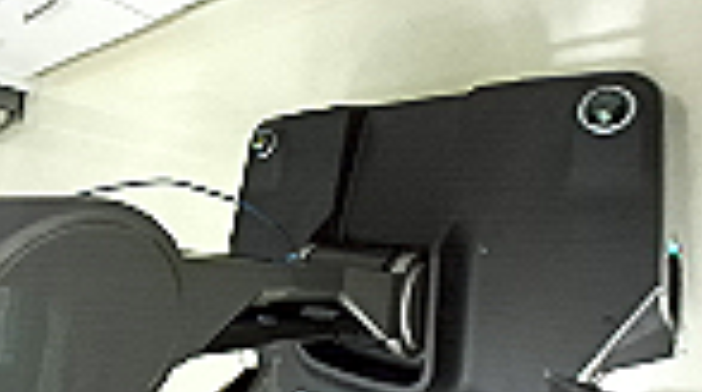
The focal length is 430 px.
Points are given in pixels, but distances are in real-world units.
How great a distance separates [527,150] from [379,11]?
25.28 inches

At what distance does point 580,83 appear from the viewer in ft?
1.69

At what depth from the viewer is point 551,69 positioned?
802mm

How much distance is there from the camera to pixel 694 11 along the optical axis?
69.3cm

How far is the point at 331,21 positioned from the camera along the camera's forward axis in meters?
1.10

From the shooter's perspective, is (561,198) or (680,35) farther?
(680,35)

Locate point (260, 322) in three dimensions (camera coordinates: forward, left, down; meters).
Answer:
(0.398, 0.084, 0.117)

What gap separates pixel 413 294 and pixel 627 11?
25.11 inches

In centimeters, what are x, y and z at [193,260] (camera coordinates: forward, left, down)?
(27.6, 10.2, 4.2)

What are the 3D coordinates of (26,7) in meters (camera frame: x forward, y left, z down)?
(1.396, 1.068, -0.622)

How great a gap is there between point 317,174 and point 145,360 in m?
0.49

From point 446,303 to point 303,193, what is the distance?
1.012 ft

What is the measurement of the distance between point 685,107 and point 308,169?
60.1cm

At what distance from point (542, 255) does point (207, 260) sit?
14.85 inches

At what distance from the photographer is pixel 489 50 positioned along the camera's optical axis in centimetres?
87.1

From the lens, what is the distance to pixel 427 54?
0.94 meters

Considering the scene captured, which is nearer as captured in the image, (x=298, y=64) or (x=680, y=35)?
(x=680, y=35)

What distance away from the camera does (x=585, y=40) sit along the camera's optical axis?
30.59 inches

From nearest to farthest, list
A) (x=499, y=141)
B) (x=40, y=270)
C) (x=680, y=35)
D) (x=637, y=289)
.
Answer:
1. (x=40, y=270)
2. (x=637, y=289)
3. (x=499, y=141)
4. (x=680, y=35)

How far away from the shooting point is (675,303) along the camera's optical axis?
0.47 meters

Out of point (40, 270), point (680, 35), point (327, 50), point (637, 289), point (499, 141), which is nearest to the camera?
point (40, 270)

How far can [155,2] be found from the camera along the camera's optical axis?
133.3cm

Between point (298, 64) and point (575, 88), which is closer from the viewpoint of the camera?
point (575, 88)
